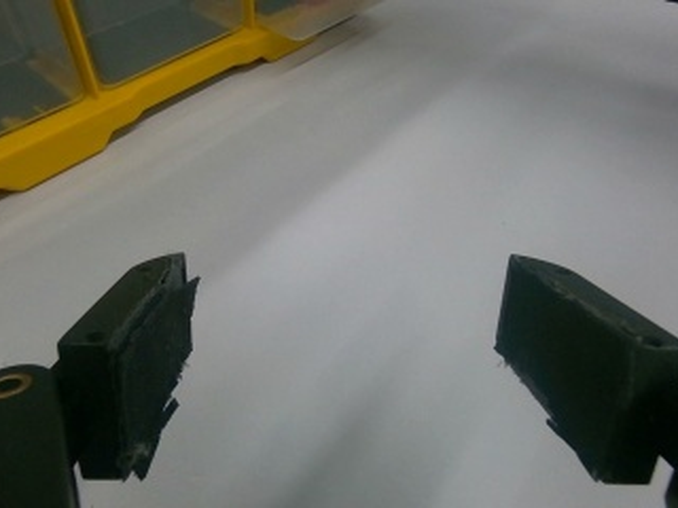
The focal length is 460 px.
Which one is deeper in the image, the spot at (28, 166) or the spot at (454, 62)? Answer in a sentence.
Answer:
Between the spot at (28, 166) and the spot at (454, 62), the one that lies farther from the camera is the spot at (454, 62).
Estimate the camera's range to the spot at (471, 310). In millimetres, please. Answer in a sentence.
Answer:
From where the picture was taken, the spot at (471, 310) is about 209 mm away.
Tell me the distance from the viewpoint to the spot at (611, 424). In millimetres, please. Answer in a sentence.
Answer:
In camera coordinates, the spot at (611, 424) has a depth of 75 mm.
